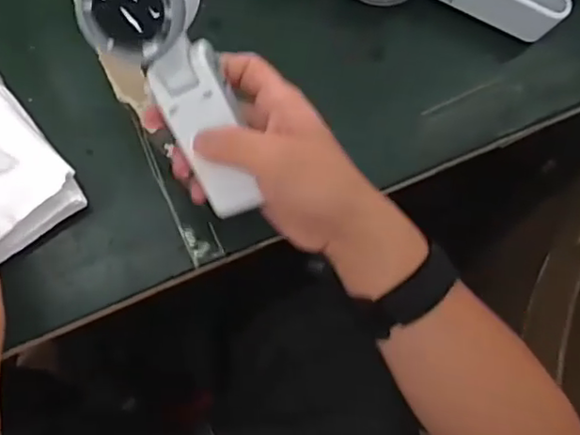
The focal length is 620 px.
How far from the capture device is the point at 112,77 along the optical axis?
1.557ft

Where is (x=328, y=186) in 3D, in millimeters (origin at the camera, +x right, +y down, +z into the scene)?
(20, -17, 361)

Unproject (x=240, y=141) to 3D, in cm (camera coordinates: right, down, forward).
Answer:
(-3.0, -4.3, 35.7)

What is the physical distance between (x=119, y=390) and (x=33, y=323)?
0.650 metres

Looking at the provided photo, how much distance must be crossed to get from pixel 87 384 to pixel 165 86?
0.811 metres

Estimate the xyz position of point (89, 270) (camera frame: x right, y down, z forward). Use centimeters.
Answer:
(-15.1, 4.0, 44.8)

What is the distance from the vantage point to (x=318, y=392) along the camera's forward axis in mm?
646

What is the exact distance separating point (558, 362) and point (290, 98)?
432mm

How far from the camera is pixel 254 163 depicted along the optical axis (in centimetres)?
35.7

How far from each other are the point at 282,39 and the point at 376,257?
21.4cm

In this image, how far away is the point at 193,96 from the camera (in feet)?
1.192

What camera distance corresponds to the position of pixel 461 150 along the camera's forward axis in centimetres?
51.3

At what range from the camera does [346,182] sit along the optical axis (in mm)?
365

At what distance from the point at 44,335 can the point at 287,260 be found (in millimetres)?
301

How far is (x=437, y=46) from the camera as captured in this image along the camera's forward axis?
528 millimetres

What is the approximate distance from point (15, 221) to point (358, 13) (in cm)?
31.5

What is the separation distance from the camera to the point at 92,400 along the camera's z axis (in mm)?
1025

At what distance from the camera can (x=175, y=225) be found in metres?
0.465
